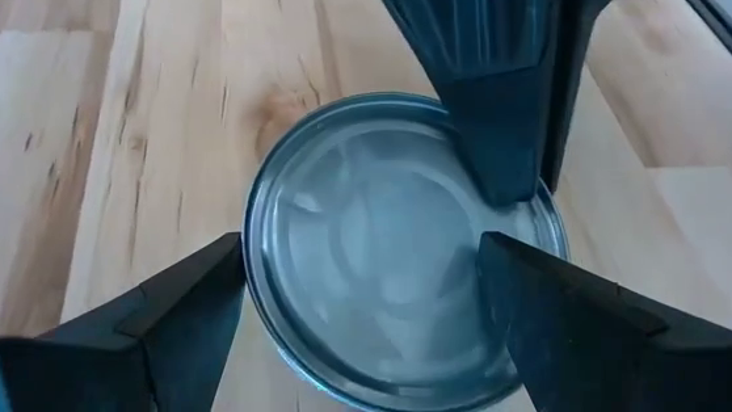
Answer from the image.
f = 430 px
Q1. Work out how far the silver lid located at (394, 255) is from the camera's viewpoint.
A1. About 10.6 cm

